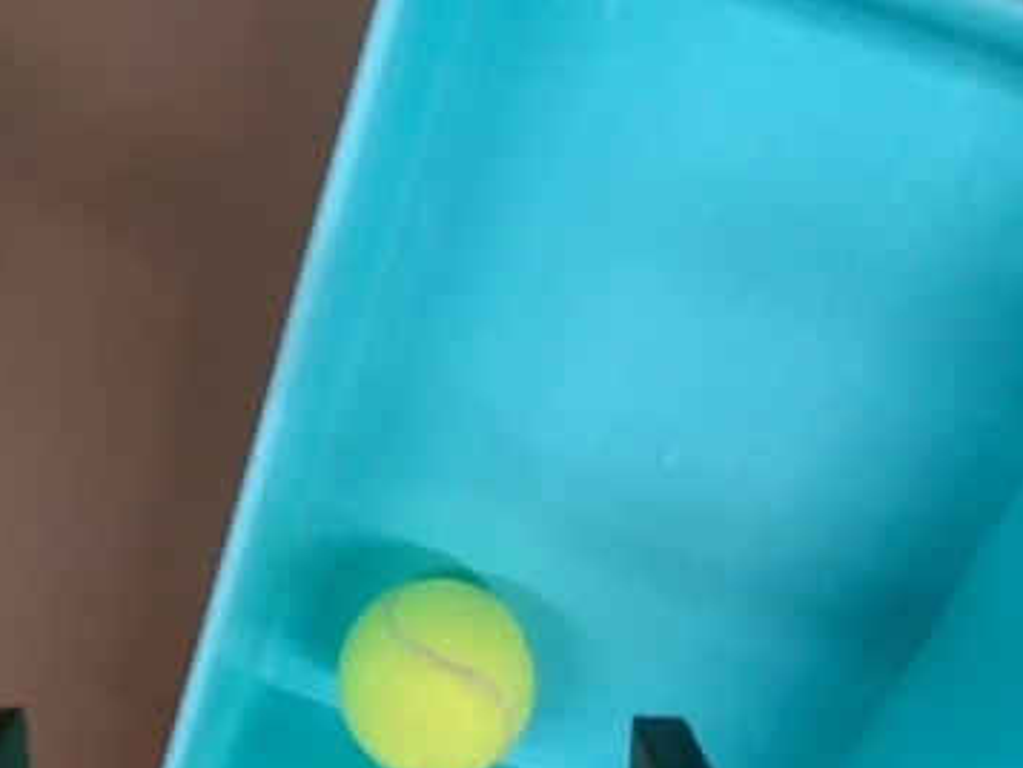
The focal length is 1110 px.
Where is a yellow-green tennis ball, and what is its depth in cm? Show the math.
Pixel: (439, 683)
Edges: (339, 682), (534, 682)
Size in pixels = 534 - 339 = 195 px
Real size ≈ 6.2 cm
Depth = focal length × real size / size in pixels = 1110 × 6.2 / 195 = 35.3 cm
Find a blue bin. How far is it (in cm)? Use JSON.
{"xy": [820, 310], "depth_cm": 33.3}
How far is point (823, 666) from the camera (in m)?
0.380
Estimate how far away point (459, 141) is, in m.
0.328
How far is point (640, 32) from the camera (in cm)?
30.9
